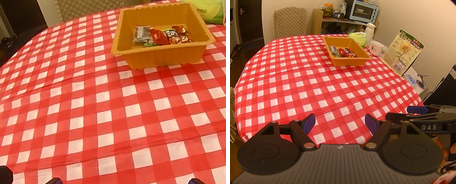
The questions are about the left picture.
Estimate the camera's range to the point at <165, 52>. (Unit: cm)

44.9 cm

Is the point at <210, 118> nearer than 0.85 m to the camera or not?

Yes

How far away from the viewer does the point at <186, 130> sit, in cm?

34.0 cm

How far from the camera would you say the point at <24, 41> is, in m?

2.953 m

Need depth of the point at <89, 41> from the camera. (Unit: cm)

67.2 cm

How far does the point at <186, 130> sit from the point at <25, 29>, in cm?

346.9 cm

